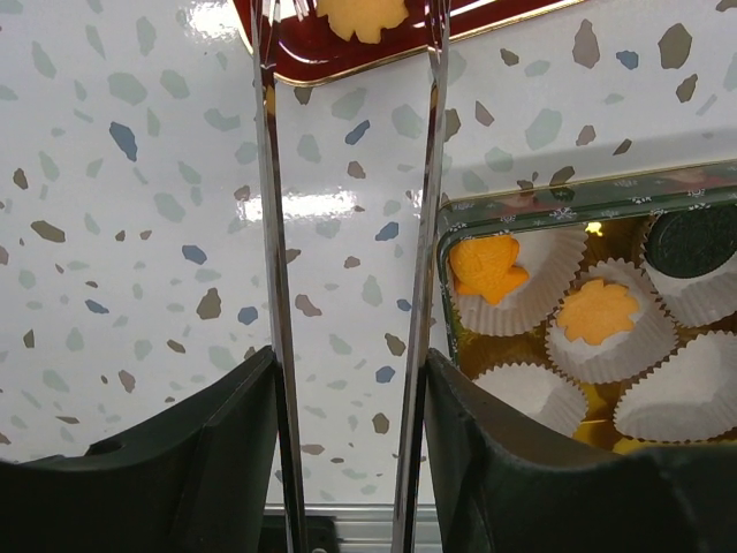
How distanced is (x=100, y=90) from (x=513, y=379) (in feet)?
0.919

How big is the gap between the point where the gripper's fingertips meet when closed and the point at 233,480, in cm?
6.3

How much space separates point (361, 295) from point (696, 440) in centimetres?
22.3

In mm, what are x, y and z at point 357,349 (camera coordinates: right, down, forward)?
(-12, 46, 299)

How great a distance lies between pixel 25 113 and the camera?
0.244 meters

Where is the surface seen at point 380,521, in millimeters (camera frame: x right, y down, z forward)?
(4, 203, 377)

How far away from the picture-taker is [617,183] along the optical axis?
22.4 cm

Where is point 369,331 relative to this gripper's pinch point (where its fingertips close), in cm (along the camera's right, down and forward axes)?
(0.4, 0.9, 14.4)

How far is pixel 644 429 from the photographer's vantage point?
0.283 m

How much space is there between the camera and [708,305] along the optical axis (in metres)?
0.243

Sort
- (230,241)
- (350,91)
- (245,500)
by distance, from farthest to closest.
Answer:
(230,241), (350,91), (245,500)

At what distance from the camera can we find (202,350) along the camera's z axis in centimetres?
31.0

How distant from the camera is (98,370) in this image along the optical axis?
0.325 meters

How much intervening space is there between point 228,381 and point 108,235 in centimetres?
21.7

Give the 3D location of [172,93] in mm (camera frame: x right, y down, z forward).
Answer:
(-107, -98, 234)

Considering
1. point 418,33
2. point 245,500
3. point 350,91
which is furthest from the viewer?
point 350,91

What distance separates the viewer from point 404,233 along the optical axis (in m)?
0.260

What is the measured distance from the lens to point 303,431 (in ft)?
1.107

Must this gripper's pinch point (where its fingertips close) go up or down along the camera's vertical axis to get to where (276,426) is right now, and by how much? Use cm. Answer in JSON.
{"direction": "down", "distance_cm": 1.9}

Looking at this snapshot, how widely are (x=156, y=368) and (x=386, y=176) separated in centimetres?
21.6

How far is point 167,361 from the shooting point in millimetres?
316

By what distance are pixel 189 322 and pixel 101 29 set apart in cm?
17.2

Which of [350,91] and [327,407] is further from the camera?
[327,407]

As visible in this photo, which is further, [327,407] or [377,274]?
[327,407]

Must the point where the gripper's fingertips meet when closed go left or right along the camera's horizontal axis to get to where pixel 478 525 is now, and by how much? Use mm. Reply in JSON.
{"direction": "right", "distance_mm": 24}

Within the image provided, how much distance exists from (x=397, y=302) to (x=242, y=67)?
15.6 cm

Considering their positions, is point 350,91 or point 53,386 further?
point 53,386
